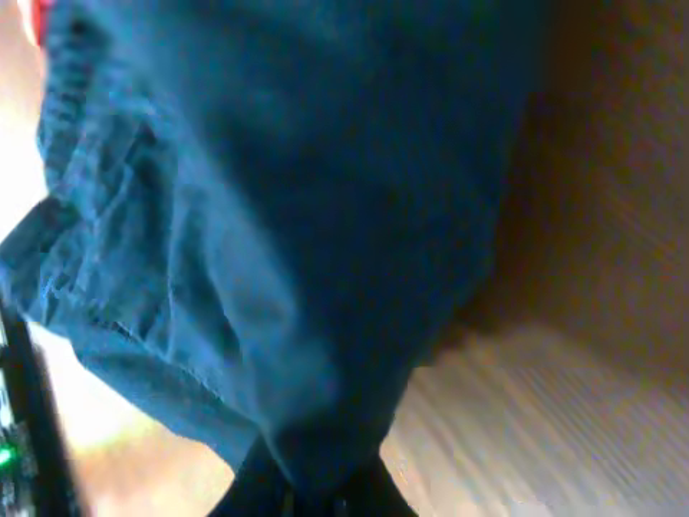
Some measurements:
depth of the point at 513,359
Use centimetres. 10.9 centimetres
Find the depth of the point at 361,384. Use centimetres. 8.1 centimetres
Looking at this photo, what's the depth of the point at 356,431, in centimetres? 7.5 centimetres
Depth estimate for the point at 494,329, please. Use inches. 4.4 inches
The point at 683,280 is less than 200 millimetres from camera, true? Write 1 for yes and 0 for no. 1
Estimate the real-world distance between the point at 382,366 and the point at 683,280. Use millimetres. 57 millimetres
